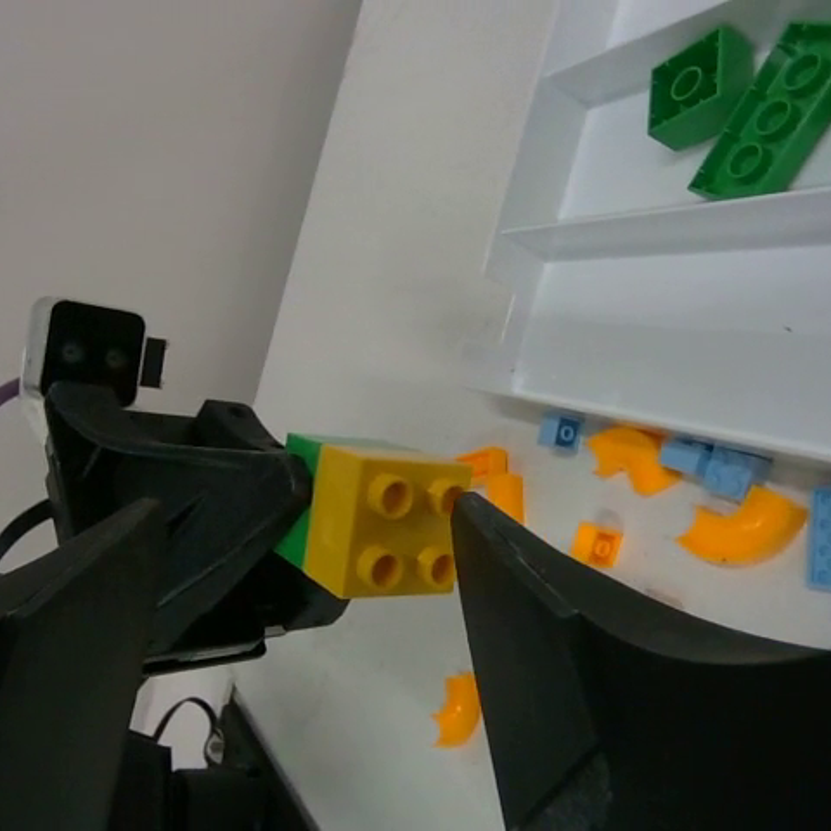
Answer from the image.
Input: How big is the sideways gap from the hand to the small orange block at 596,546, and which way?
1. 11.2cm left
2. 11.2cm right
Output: 2
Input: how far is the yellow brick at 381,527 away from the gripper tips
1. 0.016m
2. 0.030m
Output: 1
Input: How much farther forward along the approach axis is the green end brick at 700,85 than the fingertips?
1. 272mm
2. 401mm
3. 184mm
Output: 3
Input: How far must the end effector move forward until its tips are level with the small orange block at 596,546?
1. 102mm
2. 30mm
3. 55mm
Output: 3
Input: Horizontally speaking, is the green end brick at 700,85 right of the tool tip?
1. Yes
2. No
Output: 1
